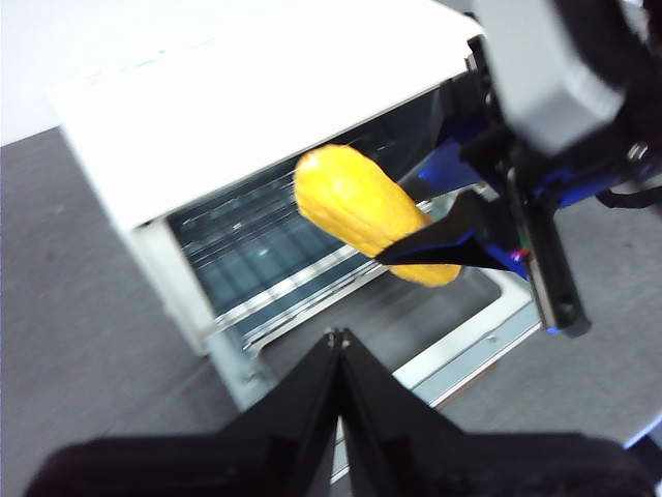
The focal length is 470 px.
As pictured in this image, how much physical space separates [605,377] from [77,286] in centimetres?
53.6

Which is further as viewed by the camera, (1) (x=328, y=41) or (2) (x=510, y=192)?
(1) (x=328, y=41)

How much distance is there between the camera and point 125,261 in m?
0.535

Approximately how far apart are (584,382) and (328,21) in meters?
0.398

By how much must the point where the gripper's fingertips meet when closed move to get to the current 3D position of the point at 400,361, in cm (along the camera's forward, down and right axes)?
(31.5, 7.5, 5.7)

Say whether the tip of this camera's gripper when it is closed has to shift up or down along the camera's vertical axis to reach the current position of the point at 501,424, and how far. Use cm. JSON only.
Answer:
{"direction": "down", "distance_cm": 11.7}

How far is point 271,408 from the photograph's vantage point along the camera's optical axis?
3.40 inches

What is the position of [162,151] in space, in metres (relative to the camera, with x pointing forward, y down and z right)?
(0.331, -0.068, -0.124)

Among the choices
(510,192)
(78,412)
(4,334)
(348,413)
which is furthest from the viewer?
(4,334)

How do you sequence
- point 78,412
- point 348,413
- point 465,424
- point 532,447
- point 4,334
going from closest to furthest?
point 532,447, point 348,413, point 465,424, point 78,412, point 4,334

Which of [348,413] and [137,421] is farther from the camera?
[137,421]

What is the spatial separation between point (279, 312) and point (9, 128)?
1.761 feet

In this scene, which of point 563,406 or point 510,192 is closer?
point 510,192

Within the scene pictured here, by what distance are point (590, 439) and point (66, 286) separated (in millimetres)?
567

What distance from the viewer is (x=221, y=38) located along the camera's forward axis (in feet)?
1.410

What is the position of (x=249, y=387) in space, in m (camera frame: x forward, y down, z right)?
(0.429, 0.126, -0.081)

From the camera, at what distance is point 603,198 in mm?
234

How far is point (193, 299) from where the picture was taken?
373 millimetres

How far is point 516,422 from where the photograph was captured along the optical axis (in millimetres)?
395

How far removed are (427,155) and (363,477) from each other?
0.221 metres

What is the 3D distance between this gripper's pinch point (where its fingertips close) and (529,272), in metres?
0.110

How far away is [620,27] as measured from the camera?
165mm

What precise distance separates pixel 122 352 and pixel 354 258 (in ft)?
0.804

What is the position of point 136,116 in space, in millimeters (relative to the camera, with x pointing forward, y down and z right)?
(361, -101, -155)

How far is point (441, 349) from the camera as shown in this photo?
395mm

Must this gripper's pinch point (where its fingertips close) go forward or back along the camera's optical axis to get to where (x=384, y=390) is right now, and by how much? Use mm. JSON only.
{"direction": "back", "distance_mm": 31}

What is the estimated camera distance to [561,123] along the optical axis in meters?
0.174
